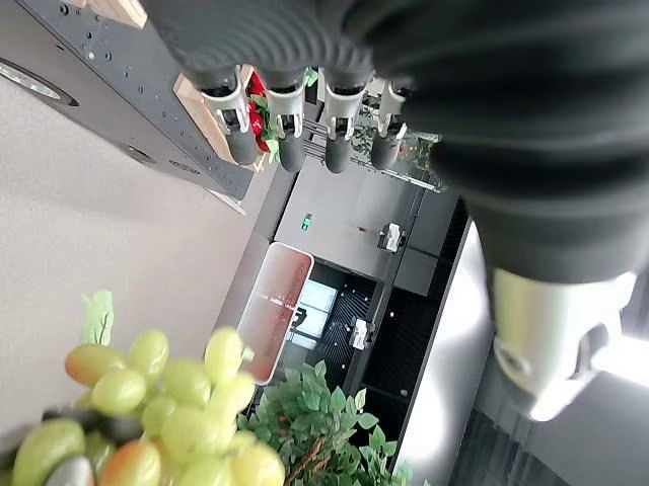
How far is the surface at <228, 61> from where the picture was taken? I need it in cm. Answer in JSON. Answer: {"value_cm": 8.5}
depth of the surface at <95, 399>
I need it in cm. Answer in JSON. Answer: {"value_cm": 13.3}
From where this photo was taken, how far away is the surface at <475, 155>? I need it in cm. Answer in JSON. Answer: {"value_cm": 7.9}
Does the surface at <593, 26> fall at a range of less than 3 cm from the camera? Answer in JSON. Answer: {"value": false}
